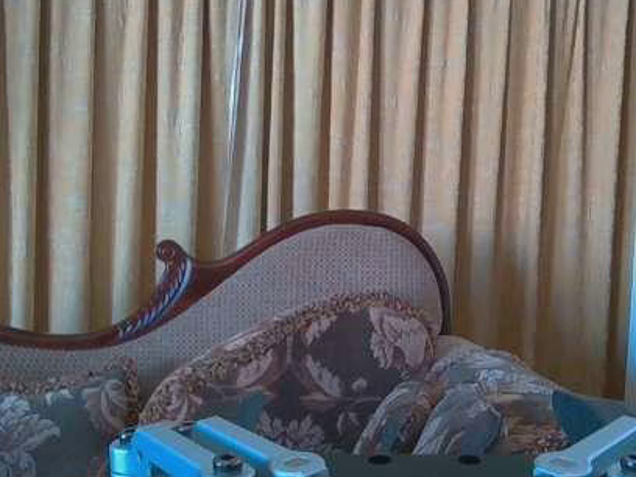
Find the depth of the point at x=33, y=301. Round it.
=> 2.2 m
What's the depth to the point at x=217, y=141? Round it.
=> 2.2 m
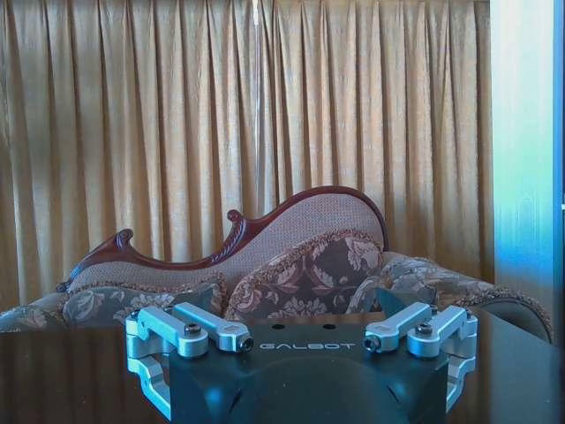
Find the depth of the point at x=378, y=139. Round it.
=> 2.4 m
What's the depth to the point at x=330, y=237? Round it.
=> 1.6 m
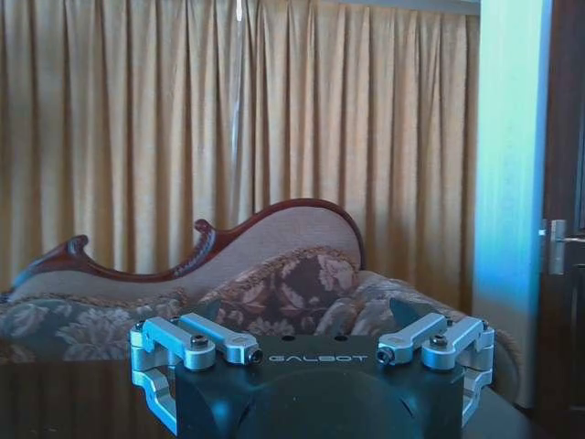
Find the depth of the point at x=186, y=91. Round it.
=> 2.2 m
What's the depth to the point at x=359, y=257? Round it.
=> 1.8 m
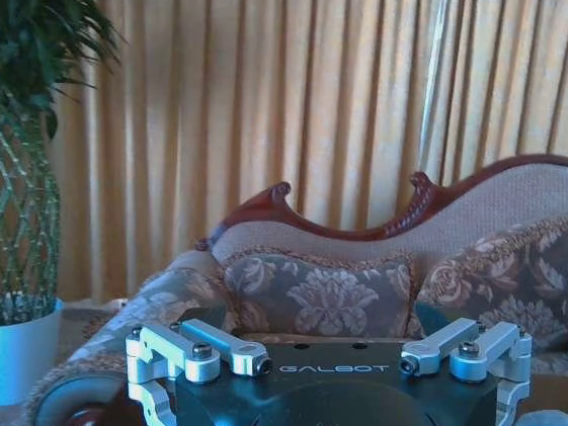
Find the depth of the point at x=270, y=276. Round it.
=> 1.4 m
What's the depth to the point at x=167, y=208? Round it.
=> 2.3 m
